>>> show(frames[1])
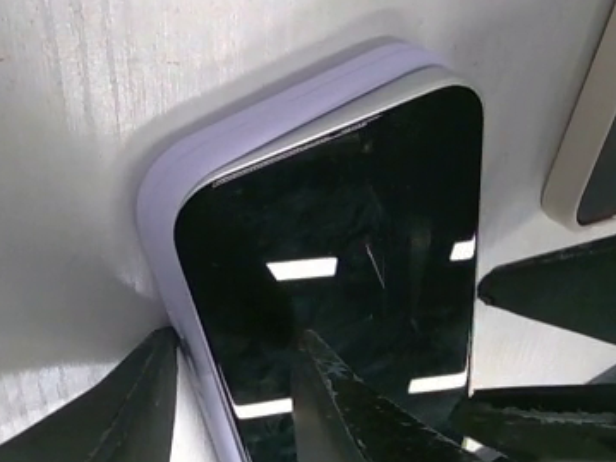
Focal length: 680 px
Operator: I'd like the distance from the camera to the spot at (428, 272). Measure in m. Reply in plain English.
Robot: Maybe 0.156 metres.
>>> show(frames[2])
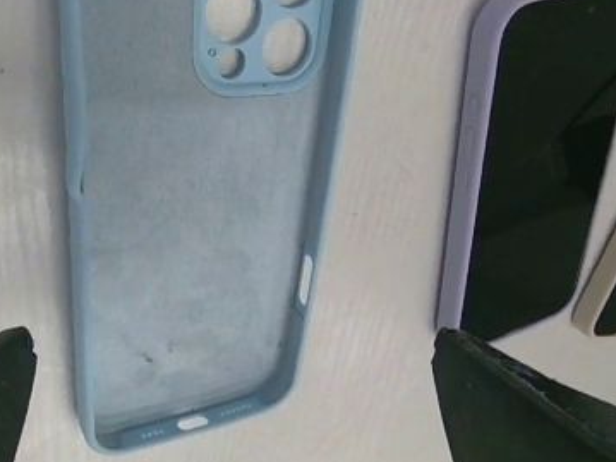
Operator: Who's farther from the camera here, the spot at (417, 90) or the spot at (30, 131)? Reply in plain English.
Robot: That's the spot at (417, 90).
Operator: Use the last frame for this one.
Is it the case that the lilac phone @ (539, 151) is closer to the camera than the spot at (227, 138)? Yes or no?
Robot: no
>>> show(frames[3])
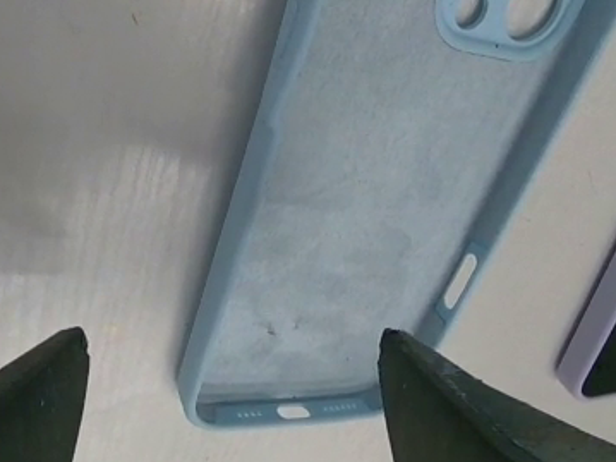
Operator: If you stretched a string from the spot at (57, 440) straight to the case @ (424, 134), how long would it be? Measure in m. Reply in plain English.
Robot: Looks like 0.115 metres.
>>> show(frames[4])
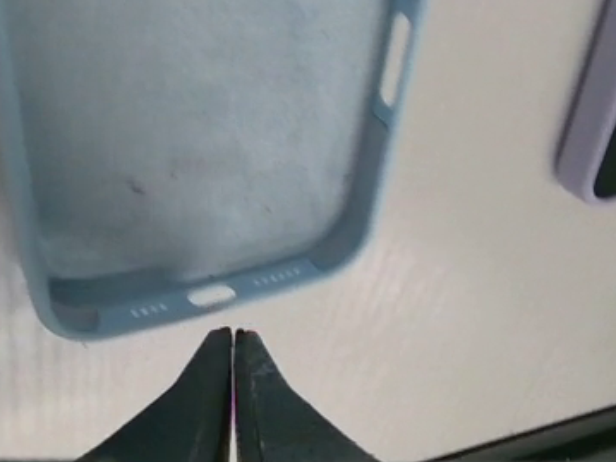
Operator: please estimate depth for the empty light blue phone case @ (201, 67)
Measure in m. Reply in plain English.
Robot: Its depth is about 0.128 metres.
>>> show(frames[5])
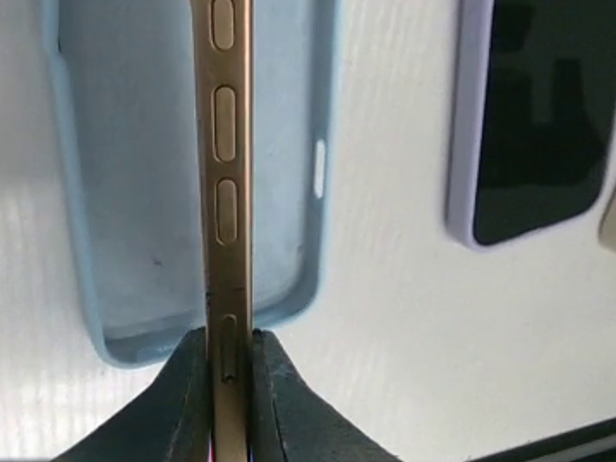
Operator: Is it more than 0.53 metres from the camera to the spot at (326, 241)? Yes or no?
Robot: no
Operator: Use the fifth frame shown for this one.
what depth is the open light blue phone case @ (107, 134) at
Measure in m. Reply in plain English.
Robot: It's about 0.182 metres away.
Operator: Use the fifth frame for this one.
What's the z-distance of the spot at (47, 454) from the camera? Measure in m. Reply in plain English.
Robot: The camera is 0.218 metres from the spot at (47, 454).
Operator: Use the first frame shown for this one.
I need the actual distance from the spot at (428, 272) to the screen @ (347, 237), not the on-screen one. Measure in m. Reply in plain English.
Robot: I get 0.026 metres.
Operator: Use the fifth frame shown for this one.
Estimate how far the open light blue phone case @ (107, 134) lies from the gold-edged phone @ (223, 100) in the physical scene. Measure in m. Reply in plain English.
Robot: ~0.097 metres
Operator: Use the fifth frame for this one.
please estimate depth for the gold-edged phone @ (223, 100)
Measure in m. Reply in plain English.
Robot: 0.095 metres from the camera.
